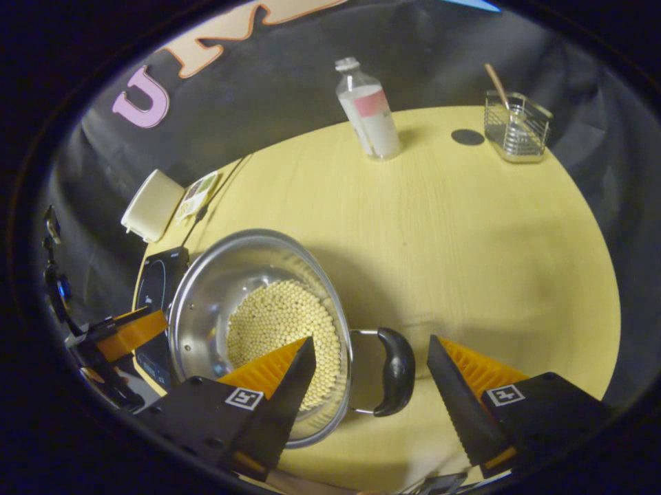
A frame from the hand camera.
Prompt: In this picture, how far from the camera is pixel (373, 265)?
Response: about 23.1 centimeters

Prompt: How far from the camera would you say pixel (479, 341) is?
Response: about 14.5 centimeters

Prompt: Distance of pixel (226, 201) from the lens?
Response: about 47.4 centimeters

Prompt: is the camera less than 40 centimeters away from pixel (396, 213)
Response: yes

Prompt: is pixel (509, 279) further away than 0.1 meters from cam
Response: yes

